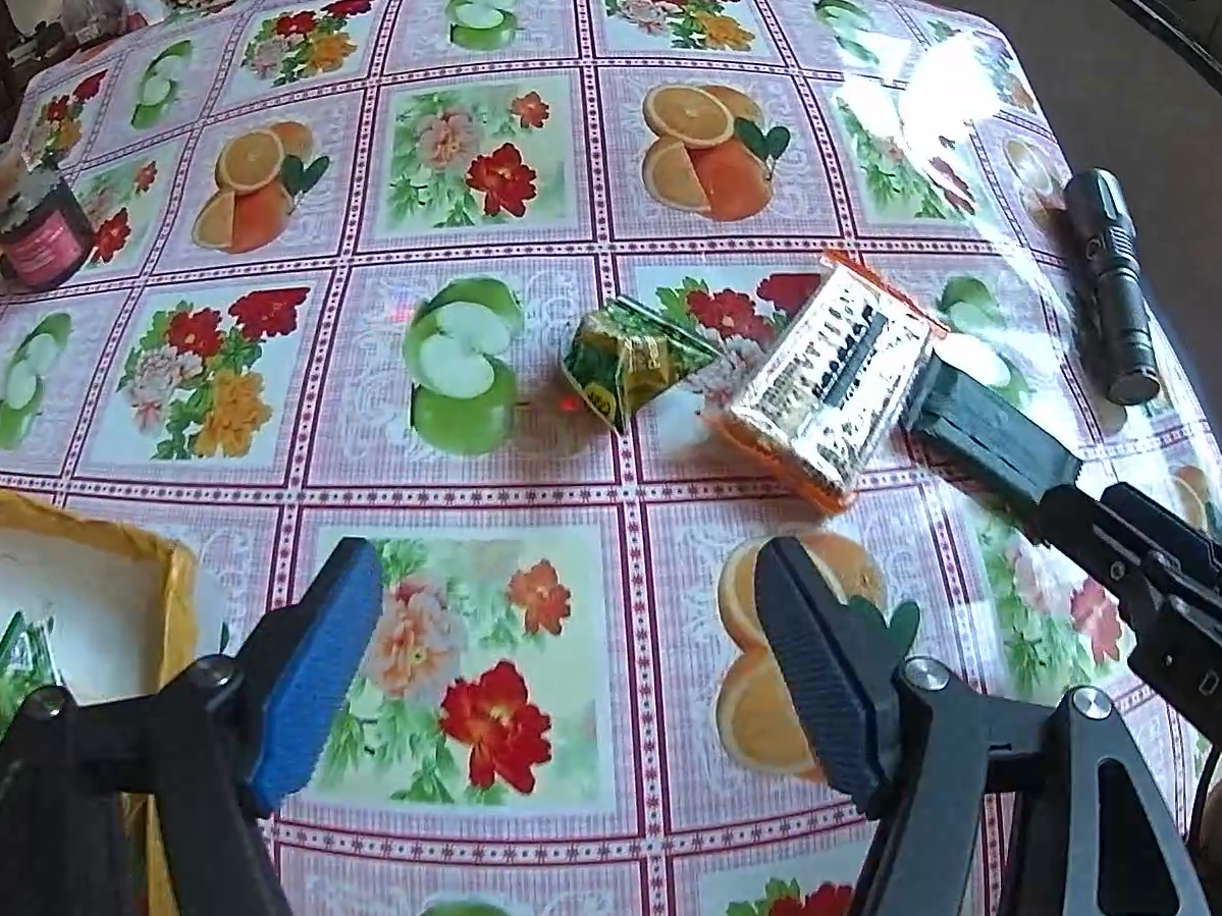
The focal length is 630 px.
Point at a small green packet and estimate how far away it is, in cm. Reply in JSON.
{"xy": [625, 357], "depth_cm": 21.4}
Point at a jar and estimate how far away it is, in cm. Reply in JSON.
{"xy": [42, 228], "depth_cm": 24.8}
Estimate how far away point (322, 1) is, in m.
0.36
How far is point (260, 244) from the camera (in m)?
0.29
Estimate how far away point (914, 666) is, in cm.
7.1
